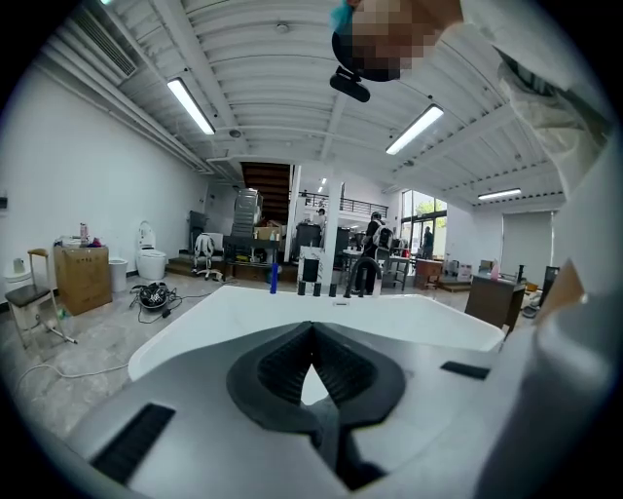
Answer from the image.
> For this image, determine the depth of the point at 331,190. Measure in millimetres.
That's 3181 mm.
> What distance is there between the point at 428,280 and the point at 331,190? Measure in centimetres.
My estimate is 377 cm.
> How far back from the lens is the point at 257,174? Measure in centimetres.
Around 360 cm.
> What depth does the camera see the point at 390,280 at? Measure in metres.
3.55 m or so.
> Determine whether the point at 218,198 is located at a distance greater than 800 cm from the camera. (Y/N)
N
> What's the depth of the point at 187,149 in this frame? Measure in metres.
I'd estimate 2.17 m.
